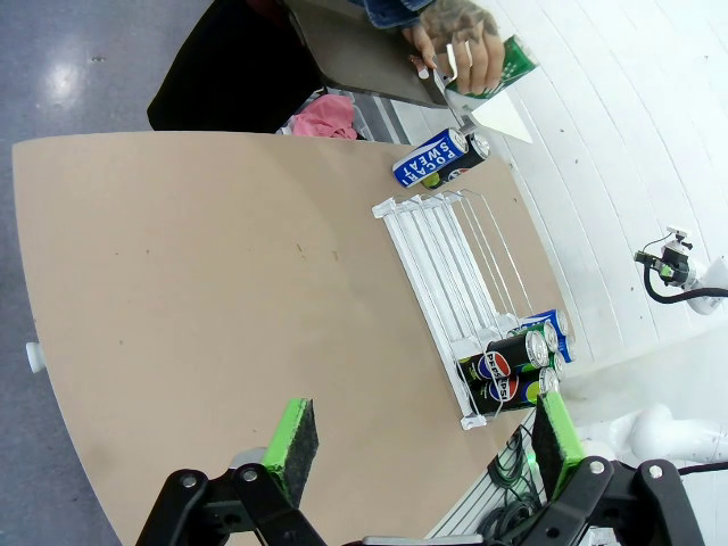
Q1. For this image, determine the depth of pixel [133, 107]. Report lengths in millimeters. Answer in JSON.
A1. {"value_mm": 1294}

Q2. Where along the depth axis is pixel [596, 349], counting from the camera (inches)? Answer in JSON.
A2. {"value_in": 74.7}

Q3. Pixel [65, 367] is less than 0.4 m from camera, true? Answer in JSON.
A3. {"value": true}

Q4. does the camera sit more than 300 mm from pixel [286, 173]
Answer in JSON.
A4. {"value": true}

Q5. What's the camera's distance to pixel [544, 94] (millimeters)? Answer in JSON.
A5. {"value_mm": 1858}

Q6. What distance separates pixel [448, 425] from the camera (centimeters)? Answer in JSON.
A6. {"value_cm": 59.2}

